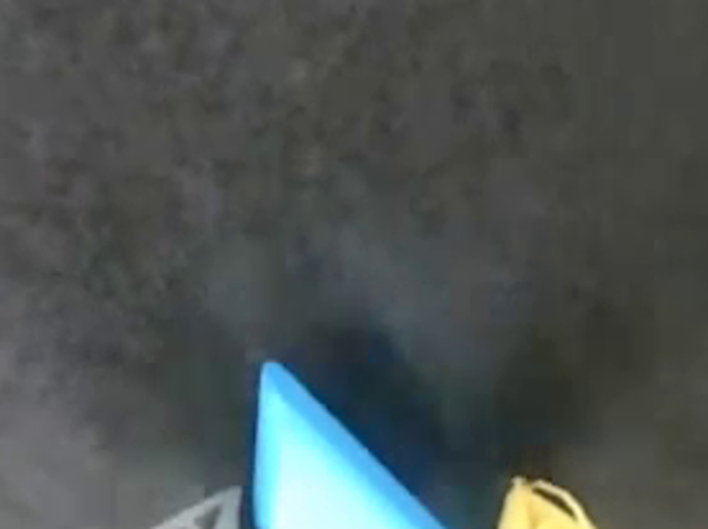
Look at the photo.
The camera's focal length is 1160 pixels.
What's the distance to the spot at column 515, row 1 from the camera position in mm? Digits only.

98

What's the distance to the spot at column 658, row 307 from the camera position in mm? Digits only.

110

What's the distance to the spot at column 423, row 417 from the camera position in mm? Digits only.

115

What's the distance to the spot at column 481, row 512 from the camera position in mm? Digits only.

120

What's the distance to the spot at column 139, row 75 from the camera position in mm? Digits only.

98

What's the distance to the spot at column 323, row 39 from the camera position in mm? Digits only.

98

